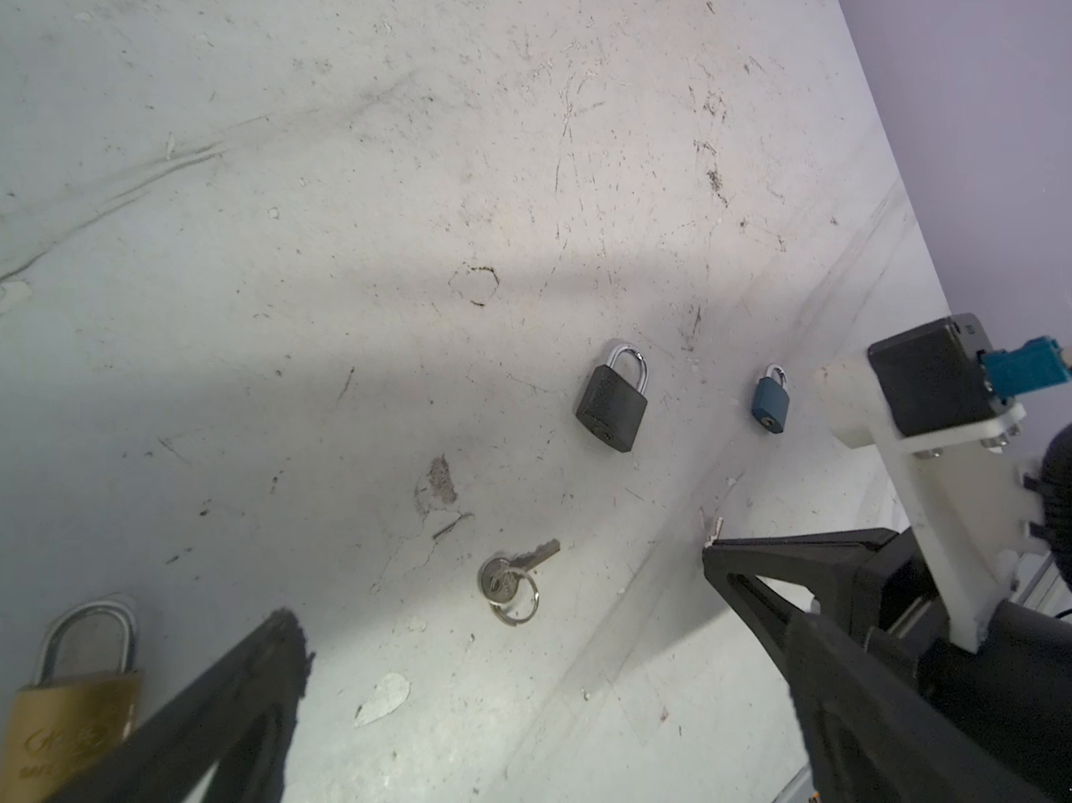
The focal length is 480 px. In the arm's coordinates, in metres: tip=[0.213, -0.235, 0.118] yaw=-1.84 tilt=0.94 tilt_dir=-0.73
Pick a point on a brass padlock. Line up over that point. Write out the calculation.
Brass padlock: at (74, 715)
Going straight down, the gripper lands at: (402, 605)
Gap right in the picture ≈ -0.083 m
Gap up in the picture ≈ -0.020 m
Picture right, in the arm's axes = (cos(yaw), sin(yaw)) = (cos(-1.84), sin(-1.84)) = (-0.266, -0.964)
Picture up, in the arm's axes = (-sin(yaw), cos(yaw)) = (0.964, -0.266)
Move = gap right × picture right + gap up × picture up = -0.083 × (-0.266, -0.964) + (-0.020) × (0.964, -0.266) = (0.003, 0.085) m
Goal = tip + move = (0.213, -0.235) + (0.003, 0.085) = (0.216, -0.150) m
Distance to move = √(0.003² + 0.085²) = 0.085 m
Lined up before moving (within 0.02 m)? 0.085 ≥ 0.02, so no
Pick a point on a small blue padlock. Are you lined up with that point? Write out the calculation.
Small blue padlock: at (771, 393)
Going straight down, the gripper lands at: (402, 605)
Gap right in the picture ≈ 0.218 m
Gap up in the picture ≈ 0.104 m
Picture right, in the arm's axes = (cos(yaw), sin(yaw)) = (cos(-1.84), sin(-1.84)) = (-0.266, -0.964)
Picture up, in the arm's axes = (-sin(yaw), cos(yaw)) = (0.964, -0.266)
Move = gap right × picture right + gap up × picture up = 0.218 × (-0.266, -0.964) + 0.104 × (0.964, -0.266) = (0.042, -0.238) m
Goal = tip + move = (0.213, -0.235) + (0.042, -0.238) = (0.255, -0.473) m
Distance to move = √(0.042² + (-0.238)²) = 0.242 m
Lined up (within 0.02 m)? 0.242 ≥ 0.02, so no
